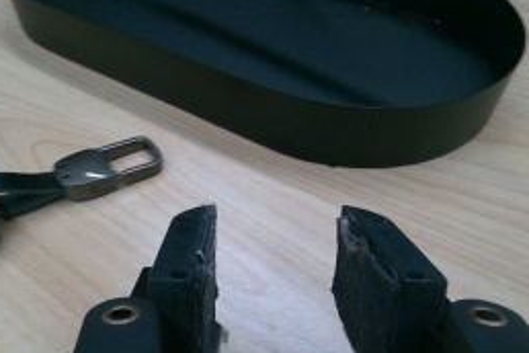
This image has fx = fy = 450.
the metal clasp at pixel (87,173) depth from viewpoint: 17.2 centimeters.
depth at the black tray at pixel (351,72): 22.7 centimeters.
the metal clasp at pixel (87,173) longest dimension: 4.2 centimeters.
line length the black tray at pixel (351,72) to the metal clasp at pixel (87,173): 14.1 centimeters.
